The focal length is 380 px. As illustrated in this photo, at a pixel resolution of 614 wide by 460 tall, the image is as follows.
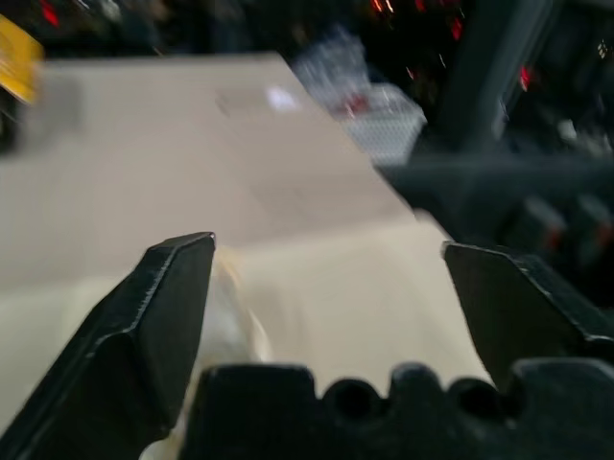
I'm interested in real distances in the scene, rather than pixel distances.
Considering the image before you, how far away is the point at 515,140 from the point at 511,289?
103.2 centimetres

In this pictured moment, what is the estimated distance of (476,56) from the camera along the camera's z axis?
2.818 feet

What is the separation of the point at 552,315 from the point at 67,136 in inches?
16.98

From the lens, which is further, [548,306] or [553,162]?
[553,162]

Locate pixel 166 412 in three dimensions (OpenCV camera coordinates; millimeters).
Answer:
(-24, 33, 67)

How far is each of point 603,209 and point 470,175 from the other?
29.5cm

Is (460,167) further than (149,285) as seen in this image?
Yes

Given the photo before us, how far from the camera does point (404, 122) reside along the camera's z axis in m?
0.853

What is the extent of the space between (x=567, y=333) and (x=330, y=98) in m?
0.855

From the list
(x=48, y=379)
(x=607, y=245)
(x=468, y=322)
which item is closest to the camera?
(x=48, y=379)

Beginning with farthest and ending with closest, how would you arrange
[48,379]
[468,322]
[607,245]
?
[607,245] → [468,322] → [48,379]

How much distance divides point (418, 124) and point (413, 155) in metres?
0.081

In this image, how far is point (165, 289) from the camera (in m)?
0.068

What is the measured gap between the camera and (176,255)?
76 millimetres

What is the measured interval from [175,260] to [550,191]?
1.065 m

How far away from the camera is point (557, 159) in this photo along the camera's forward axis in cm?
88.4

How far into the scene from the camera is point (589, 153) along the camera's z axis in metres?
0.938

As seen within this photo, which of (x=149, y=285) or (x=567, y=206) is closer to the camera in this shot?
(x=149, y=285)

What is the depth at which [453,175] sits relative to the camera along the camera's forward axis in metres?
0.869

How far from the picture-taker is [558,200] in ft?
3.084

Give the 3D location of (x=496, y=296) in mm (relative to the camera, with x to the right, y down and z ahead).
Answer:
(41, 14, 80)

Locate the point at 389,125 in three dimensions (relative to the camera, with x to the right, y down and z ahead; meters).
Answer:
(0.198, -0.235, 0.850)

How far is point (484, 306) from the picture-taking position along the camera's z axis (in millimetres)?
84
